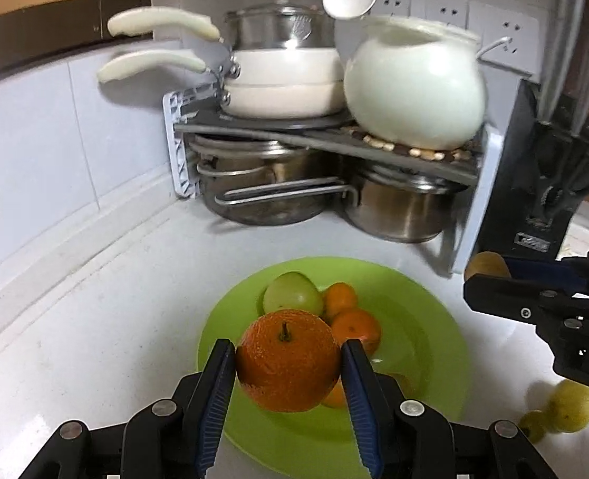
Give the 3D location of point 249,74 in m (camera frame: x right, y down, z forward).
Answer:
(-0.052, -0.194, 0.343)

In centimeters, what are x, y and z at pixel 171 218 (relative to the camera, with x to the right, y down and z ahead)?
(-17.7, -3.2, 44.4)

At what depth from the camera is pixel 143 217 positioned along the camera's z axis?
43.1 cm

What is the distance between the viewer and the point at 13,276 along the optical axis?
26.3cm

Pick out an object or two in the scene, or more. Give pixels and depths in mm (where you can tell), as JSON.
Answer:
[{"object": "white counter", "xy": [54, 329], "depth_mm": 263}, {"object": "yellow-green fruit", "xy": [573, 405]}, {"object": "green plate", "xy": [428, 329], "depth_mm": 264}, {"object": "large orange", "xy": [287, 359], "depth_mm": 104}]

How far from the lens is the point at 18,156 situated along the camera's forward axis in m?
0.248

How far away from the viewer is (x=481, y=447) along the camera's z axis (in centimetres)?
6.1

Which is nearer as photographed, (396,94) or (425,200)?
(396,94)

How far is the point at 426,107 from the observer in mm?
261

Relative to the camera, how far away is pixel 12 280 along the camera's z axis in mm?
261

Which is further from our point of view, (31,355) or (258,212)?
(258,212)

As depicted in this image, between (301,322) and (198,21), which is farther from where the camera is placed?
(198,21)

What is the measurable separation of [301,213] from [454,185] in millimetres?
198

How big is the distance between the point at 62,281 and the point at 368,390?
0.390m

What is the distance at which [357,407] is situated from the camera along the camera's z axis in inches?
3.50

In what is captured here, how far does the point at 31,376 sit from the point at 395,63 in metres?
0.446

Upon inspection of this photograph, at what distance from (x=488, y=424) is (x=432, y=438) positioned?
0.205m

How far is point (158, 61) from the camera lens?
313 mm
